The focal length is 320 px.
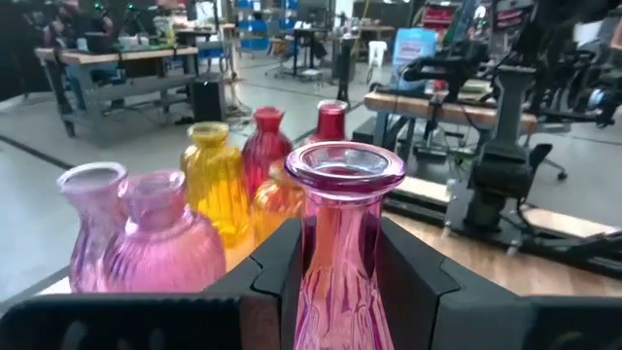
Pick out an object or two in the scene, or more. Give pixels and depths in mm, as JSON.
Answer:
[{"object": "pink vase", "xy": [342, 254], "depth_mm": 92}]

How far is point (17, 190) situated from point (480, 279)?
120.15 inches

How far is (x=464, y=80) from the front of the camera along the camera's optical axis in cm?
156.4

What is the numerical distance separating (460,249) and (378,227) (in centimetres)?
52.0

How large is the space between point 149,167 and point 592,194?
3708mm

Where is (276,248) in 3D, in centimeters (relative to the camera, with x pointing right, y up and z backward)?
(-0.9, -1.8, -8.0)

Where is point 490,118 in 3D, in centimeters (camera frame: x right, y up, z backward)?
(81.1, 27.1, -143.0)

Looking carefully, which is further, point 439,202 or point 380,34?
point 380,34

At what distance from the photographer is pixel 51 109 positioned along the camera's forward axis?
3935 millimetres

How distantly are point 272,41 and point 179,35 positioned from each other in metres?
2.858

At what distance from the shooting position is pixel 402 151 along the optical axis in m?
2.493

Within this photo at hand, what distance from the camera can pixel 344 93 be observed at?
4.738m

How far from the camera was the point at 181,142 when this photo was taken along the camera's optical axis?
3.165 meters

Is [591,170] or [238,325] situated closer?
[238,325]

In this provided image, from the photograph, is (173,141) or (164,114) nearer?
(173,141)

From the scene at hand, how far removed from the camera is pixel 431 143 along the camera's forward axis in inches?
99.88

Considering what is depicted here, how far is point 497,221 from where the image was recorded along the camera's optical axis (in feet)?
1.814

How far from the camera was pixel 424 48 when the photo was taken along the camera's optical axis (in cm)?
158.9
